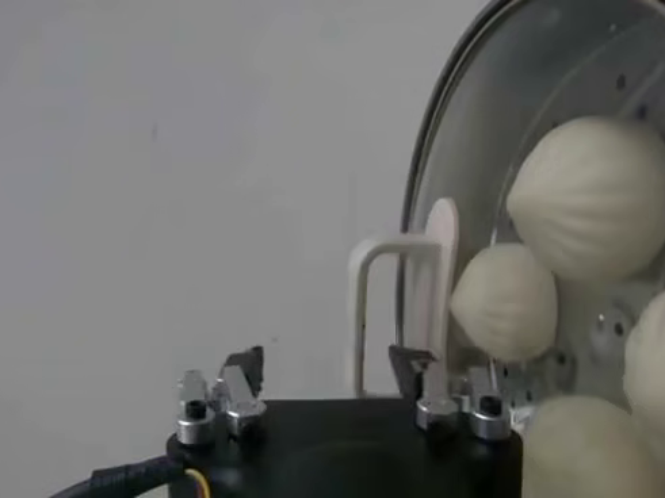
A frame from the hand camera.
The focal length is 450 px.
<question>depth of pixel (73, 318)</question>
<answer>485 mm</answer>
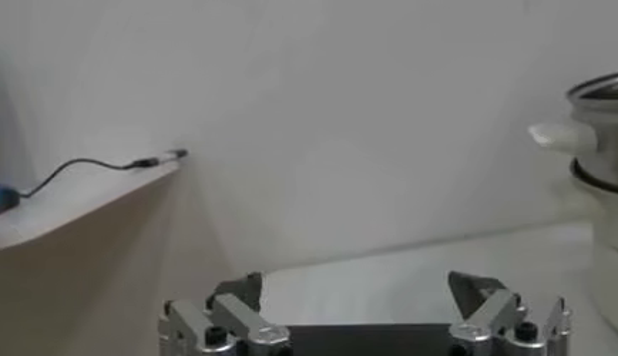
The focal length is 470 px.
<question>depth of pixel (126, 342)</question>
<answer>854 mm</answer>
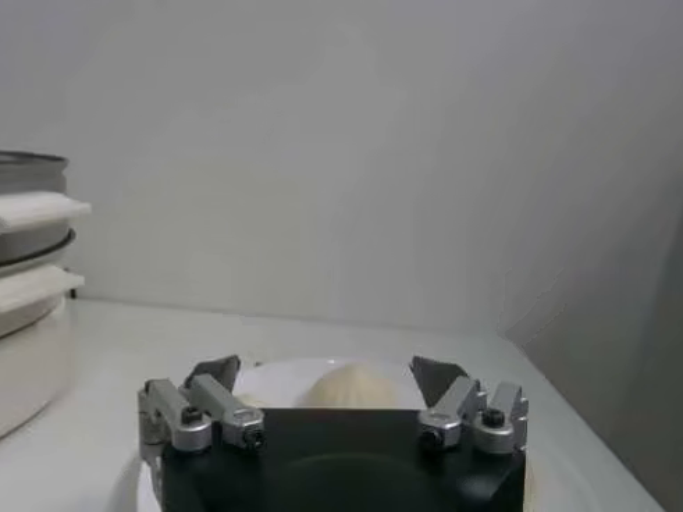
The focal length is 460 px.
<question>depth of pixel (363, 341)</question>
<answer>623 mm</answer>
